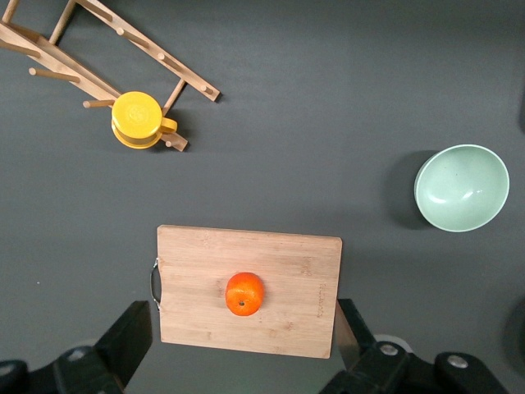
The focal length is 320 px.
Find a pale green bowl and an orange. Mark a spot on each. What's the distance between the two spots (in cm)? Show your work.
Pale green bowl: pixel (462, 184), depth ≈ 51.7 cm
Orange: pixel (244, 287), depth ≈ 53.3 cm
Gap in the image plane ≈ 39.7 cm
Depth gap = 53.3 − 51.7 = 1.6 cm
Straight-line distance = √(gap in the image plane² + depth gap²) = √(39.7² + 1.6²) = 39.7 cm
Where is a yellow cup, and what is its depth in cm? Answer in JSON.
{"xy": [139, 123], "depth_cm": 44.7}
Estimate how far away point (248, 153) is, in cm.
54.8
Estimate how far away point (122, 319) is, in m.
0.131
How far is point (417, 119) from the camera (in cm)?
51.3
